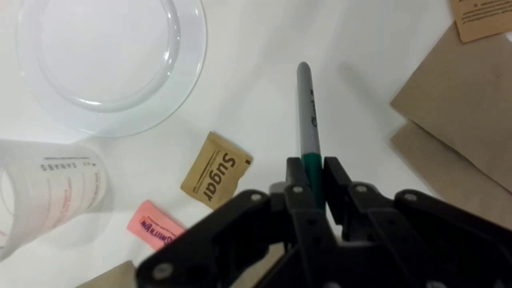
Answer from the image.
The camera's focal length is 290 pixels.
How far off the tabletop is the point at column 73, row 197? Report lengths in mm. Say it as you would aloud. fifty-seven millimetres
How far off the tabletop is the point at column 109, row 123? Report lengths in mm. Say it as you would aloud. zero millimetres
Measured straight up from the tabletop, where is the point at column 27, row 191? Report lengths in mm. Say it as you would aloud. one hundred six millimetres
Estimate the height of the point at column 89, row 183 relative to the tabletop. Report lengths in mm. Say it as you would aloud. thirty-three millimetres
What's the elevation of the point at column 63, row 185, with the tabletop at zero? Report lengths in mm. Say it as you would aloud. sixty-nine millimetres
